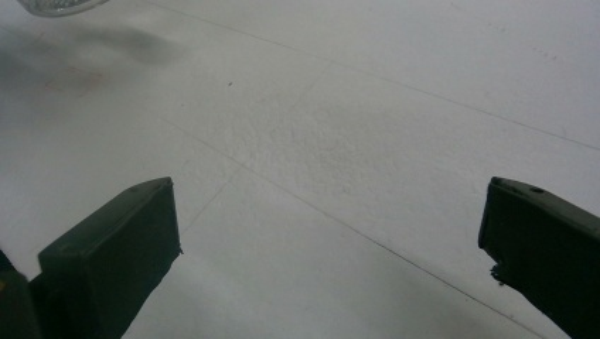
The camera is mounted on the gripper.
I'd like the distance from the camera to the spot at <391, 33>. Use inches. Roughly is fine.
8
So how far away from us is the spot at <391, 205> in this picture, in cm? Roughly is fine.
15
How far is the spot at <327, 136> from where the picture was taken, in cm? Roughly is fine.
17
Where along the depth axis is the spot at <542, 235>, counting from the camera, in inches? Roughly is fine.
3
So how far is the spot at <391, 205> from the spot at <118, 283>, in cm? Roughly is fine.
12
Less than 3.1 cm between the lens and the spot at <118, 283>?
No.
